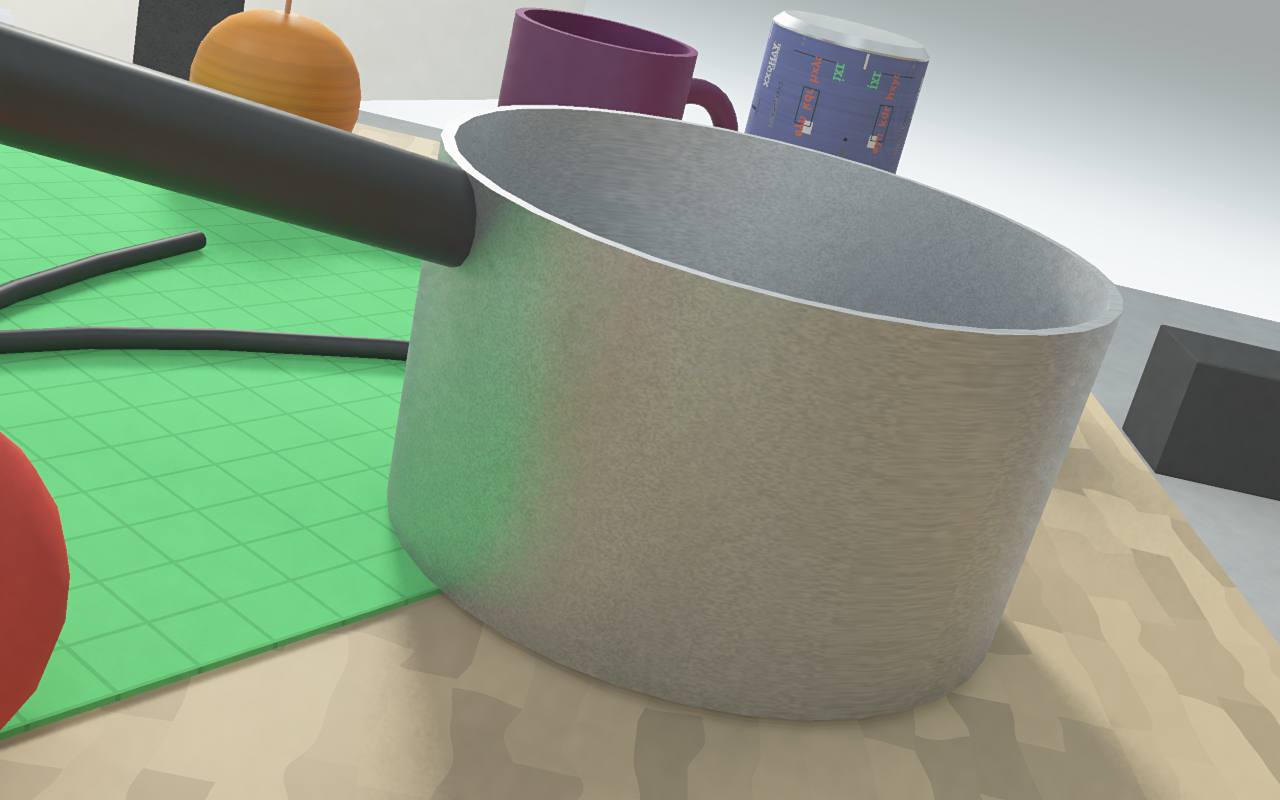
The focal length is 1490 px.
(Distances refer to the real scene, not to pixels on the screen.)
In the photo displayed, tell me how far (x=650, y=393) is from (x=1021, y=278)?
152 mm

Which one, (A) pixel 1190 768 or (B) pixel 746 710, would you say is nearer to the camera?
(B) pixel 746 710

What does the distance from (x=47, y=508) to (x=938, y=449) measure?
0.172 meters

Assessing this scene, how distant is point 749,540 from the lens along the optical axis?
30.9 cm

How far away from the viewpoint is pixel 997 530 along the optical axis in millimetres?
334

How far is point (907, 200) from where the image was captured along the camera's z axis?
43.7 centimetres

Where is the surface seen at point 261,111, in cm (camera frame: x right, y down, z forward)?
(-7.6, -5.8, 29.9)

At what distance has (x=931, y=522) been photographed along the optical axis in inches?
12.49

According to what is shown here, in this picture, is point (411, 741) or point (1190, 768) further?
point (1190, 768)

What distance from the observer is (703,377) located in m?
0.297

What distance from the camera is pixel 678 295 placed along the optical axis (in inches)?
11.55

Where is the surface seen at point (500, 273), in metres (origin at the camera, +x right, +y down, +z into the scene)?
(-0.030, -0.027, 0.317)

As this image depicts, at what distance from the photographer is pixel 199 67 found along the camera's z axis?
0.616 meters

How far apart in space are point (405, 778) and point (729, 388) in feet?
0.321

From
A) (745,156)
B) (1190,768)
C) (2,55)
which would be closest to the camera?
(2,55)

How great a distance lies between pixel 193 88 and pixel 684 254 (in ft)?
0.633

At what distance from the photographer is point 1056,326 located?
392 millimetres
